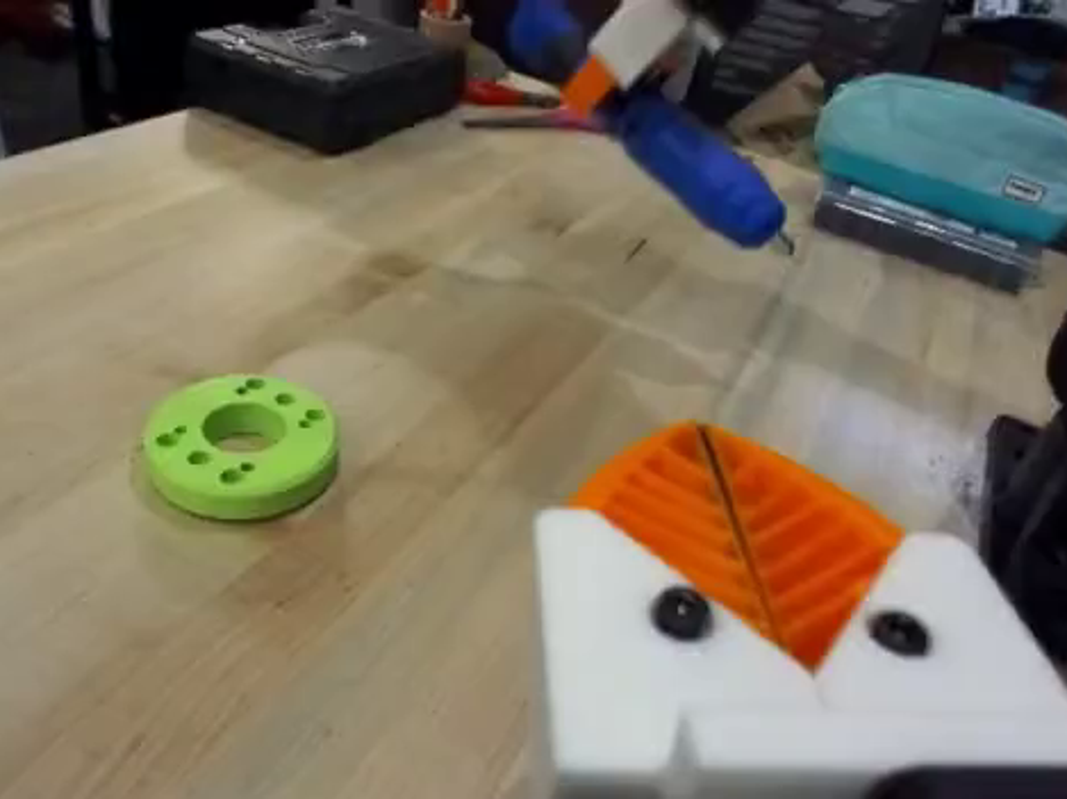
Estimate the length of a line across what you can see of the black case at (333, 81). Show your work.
Real size ≈ 23.8 cm
Opposite edges: (191, 41), (443, 113)
Apparent size = √((443 - 191)² + (113 - 41)²) = 262 px
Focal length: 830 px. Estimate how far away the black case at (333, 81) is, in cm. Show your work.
Depth = focal length × real size / apparent size = 830 × 23.8 / 262 = 75.4 cm
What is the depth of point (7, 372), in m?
0.426
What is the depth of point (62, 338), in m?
0.456
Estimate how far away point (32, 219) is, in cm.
55.0
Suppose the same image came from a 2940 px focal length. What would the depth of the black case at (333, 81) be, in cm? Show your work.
Depth = focal length × real size / apparent size = 2940 × 23.8 / 262 = 267.1 cm
